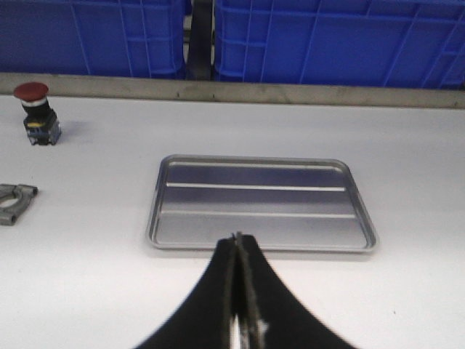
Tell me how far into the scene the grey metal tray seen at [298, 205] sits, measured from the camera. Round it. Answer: 40 cm
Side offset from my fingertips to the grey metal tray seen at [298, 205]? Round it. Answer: Right by 7 cm
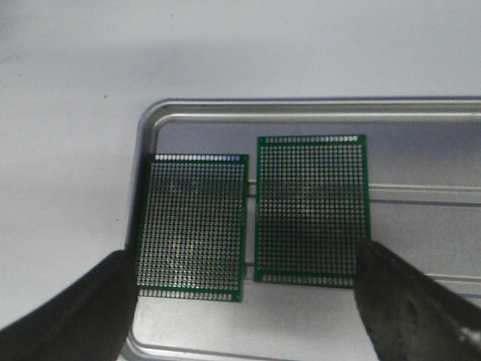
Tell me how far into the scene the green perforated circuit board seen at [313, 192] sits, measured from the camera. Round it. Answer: 20 cm
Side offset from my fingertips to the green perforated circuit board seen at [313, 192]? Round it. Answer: Right by 4 cm
